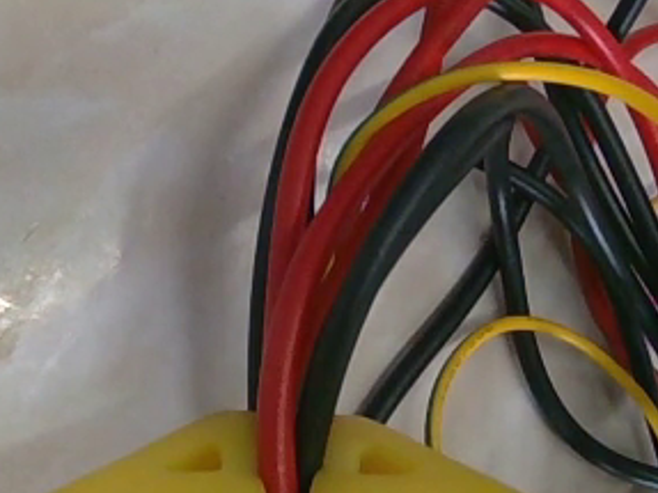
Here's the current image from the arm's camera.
the surface at (136, 335) z distance from camera (centimeters):
11
the surface at (67, 26) depth value (centimeters):
11
camera range to the surface at (253, 76) (centimeters):
12
the surface at (136, 168) depth (from camera) (centimeters):
11
